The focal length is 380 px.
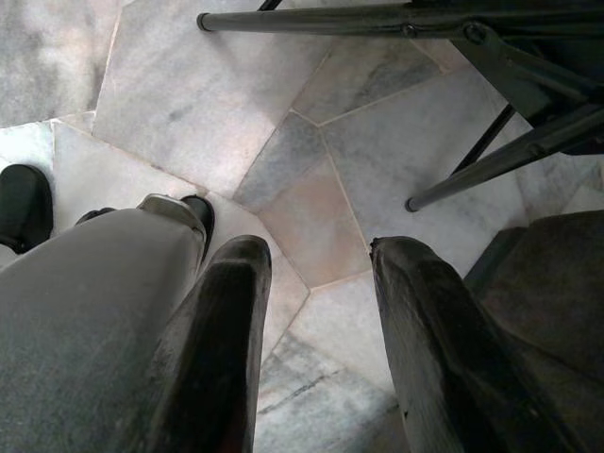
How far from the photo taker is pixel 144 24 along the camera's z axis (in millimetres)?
583

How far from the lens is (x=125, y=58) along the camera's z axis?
585 mm

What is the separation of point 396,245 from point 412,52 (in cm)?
64.3

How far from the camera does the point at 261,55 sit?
61.0 centimetres

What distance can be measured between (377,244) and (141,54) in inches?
24.24

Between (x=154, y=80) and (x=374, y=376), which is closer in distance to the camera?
(x=154, y=80)

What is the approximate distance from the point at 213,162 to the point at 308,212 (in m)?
0.176

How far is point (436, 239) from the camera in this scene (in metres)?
0.675

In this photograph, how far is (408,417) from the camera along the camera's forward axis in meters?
0.072

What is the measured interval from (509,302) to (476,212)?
0.594ft

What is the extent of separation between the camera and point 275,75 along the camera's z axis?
618 mm

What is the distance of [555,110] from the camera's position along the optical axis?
25.4 centimetres

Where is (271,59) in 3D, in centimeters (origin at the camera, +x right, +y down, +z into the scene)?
(-4.6, -26.5, 61.4)

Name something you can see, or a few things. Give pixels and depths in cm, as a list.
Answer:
- tiled floor (311, 123): 63.0 cm

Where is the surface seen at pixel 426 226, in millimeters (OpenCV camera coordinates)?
(222, 6, 671)

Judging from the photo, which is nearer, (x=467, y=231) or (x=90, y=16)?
(x=90, y=16)

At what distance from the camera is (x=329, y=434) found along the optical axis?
69.2 cm

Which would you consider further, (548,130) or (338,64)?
(338,64)
